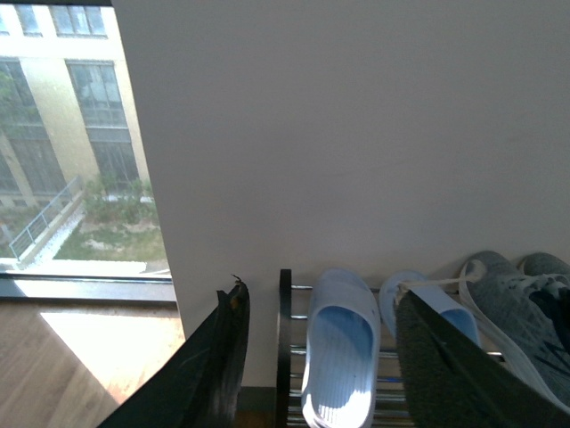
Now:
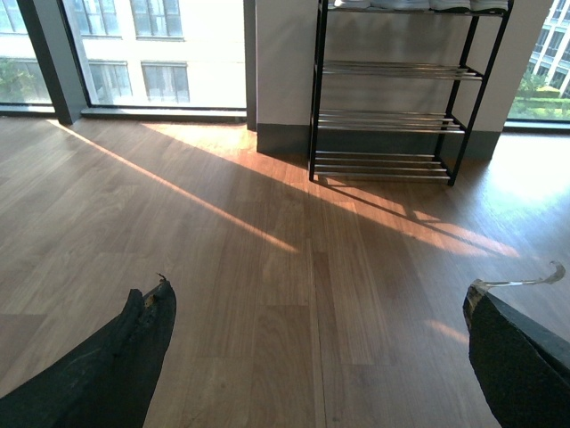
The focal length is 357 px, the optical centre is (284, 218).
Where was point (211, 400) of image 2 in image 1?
out of view
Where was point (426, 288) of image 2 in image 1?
hidden
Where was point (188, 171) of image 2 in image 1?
hidden
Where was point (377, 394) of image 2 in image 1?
out of view
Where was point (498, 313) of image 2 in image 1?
on the gripper
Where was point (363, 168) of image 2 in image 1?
hidden
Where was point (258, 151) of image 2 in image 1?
hidden
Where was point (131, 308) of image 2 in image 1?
on the gripper
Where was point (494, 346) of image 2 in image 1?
on the gripper
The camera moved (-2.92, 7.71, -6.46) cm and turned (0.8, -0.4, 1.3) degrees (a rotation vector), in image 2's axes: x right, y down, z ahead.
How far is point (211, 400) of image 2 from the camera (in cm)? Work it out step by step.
Match in image 1: out of view, so can't triangulate
Estimated depth ≈ 58.0 cm
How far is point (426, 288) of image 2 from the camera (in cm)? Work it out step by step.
Match in image 1: hidden, so can't triangulate
Estimated depth ≈ 79.1 cm
